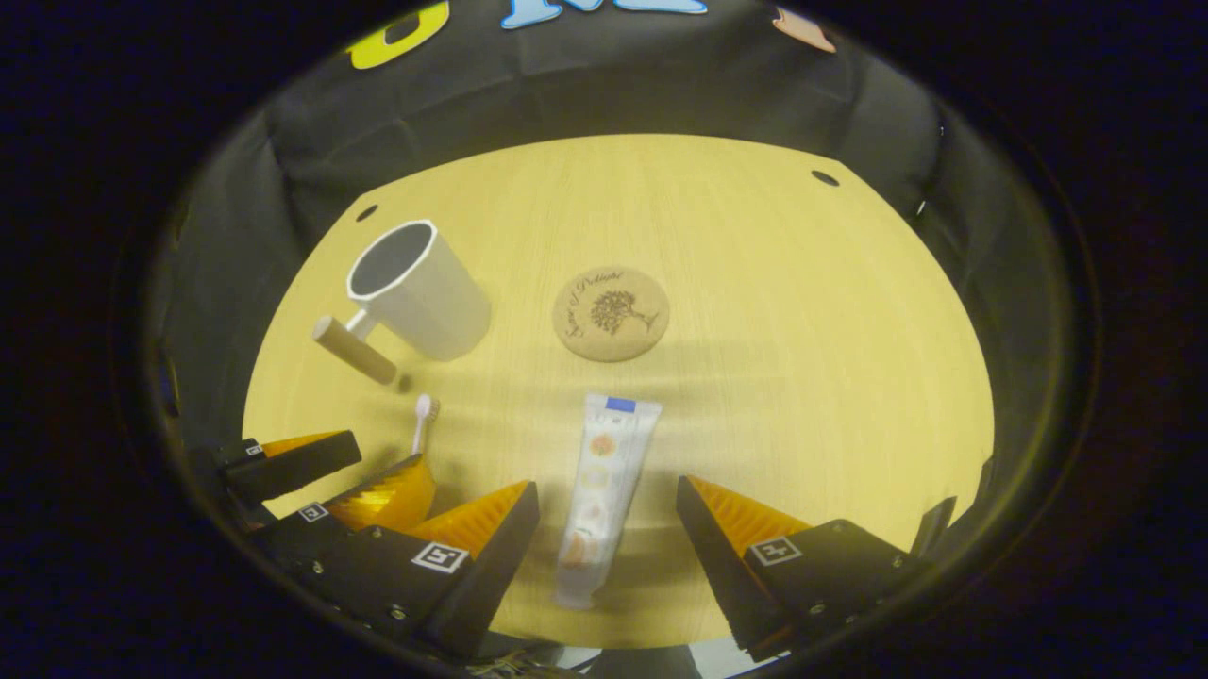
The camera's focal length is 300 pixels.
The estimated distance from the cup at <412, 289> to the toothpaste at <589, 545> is 0.208 m.
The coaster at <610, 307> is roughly 0.096 m across.
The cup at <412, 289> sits 0.156 m from the camera.
